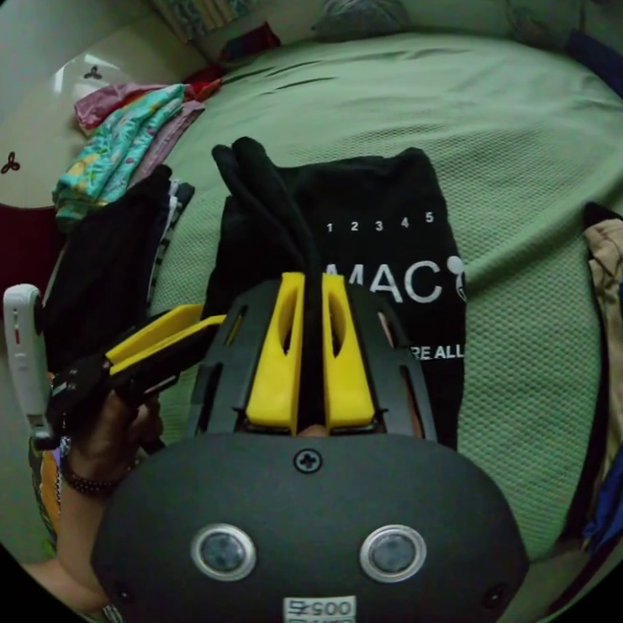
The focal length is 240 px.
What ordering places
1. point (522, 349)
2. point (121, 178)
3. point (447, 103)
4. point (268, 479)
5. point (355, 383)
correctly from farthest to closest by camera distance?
point (121, 178), point (447, 103), point (522, 349), point (355, 383), point (268, 479)

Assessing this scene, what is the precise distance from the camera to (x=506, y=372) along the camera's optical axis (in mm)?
166

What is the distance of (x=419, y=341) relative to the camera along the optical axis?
197 mm

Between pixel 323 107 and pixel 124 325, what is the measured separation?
533 mm

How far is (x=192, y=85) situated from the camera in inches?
22.74

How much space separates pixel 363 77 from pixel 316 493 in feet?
2.25

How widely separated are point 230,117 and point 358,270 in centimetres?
62.5

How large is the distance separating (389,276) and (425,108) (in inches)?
13.56

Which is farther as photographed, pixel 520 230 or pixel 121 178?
pixel 121 178

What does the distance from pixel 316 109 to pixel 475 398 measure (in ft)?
1.76

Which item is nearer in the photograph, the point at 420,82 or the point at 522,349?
the point at 522,349

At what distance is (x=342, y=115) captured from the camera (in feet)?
1.07

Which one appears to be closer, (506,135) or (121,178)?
(506,135)

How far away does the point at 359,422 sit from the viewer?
65mm

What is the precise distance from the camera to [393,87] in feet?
1.07

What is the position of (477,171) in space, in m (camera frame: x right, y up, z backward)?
(0.215, 0.175, -0.221)

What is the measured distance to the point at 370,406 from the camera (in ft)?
0.22

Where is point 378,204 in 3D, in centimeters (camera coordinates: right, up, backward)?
(7.2, 11.2, -22.6)

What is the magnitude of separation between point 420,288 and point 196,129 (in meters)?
0.79

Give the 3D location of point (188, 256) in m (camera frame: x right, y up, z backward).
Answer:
(-0.189, 0.081, -0.325)

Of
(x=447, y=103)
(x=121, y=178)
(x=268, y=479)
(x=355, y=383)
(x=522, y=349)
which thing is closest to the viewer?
(x=268, y=479)

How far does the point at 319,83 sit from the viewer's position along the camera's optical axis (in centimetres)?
41.3

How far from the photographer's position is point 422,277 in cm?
19.4
